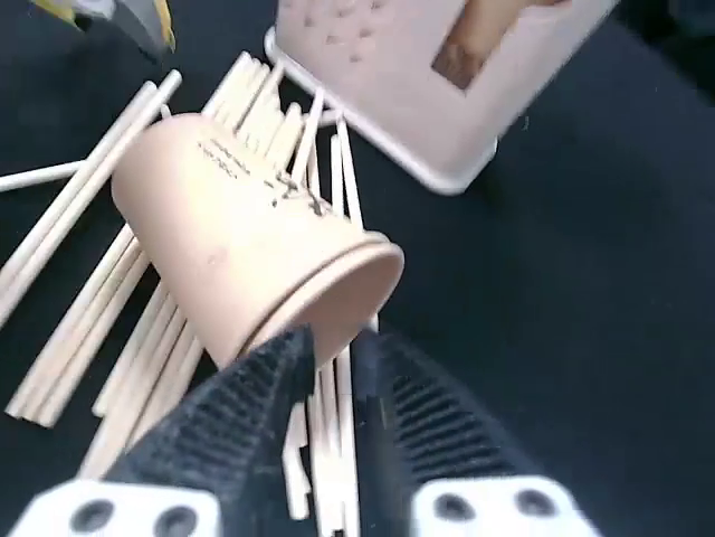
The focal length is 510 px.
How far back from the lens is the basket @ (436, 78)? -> approximately 9.3 in
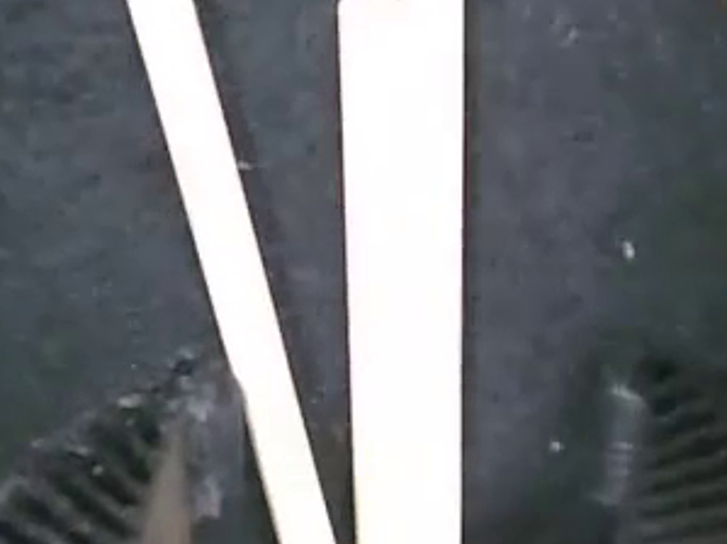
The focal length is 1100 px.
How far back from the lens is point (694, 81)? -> approximately 4.4 in
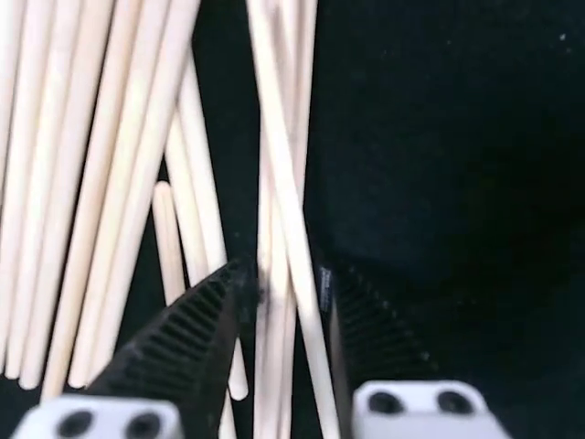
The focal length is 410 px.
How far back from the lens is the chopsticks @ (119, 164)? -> approximately 4.7 in
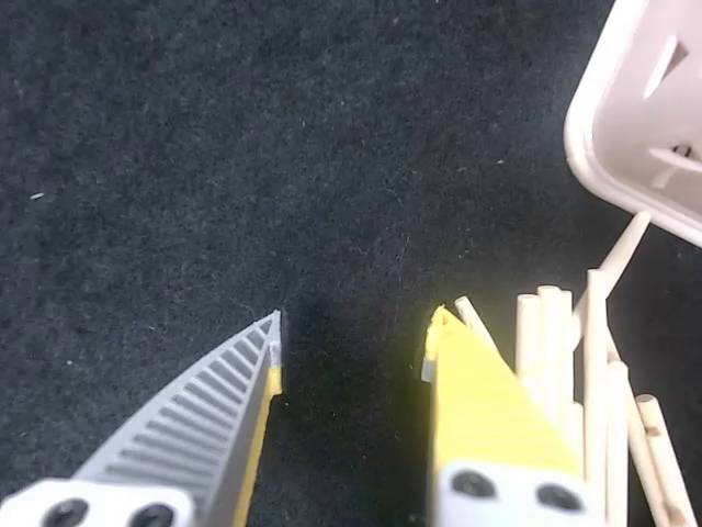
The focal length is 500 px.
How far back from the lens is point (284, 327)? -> approximately 5.2 in
